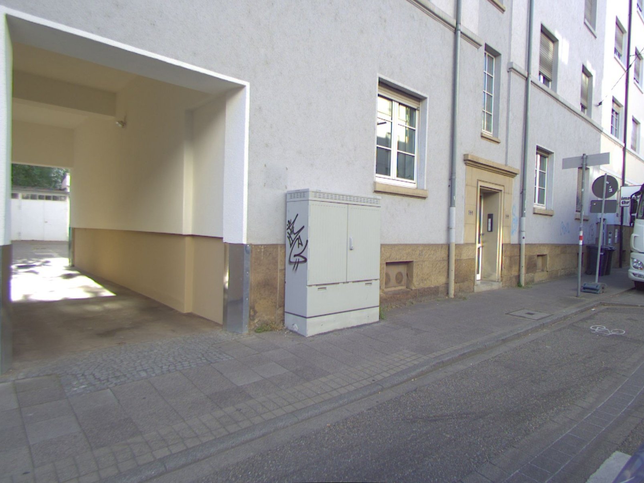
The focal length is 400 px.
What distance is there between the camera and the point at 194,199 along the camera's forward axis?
20.7 ft

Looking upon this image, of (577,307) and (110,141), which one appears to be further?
(110,141)

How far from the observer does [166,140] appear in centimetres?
684

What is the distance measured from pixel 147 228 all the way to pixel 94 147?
454 cm

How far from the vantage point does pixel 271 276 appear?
213 inches

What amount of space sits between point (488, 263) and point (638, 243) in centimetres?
434

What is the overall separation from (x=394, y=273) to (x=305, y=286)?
2.64m

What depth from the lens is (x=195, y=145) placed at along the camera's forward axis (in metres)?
6.28

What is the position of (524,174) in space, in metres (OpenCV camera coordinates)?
(5.51, -1.73, 10.56)

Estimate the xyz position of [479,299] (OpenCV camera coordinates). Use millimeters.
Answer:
(3176, 1120, 7908)

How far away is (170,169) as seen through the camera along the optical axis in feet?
22.0

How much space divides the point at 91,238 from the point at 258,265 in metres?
8.22

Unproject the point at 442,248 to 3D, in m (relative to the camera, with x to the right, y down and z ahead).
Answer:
(2.47, 0.14, 8.03)

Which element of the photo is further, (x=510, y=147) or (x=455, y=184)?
(x=510, y=147)

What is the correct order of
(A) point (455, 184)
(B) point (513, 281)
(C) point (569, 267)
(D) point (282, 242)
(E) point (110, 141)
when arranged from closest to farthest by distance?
(D) point (282, 242), (A) point (455, 184), (E) point (110, 141), (B) point (513, 281), (C) point (569, 267)

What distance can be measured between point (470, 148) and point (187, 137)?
5.89 metres

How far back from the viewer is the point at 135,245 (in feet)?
27.7

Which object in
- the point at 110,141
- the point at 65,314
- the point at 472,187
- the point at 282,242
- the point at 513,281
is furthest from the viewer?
the point at 513,281

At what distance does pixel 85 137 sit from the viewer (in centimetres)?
1155

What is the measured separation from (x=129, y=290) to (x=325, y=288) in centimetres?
493

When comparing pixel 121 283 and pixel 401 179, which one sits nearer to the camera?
pixel 401 179

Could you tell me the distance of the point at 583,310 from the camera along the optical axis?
24.6 ft

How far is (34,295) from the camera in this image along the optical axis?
7513 mm
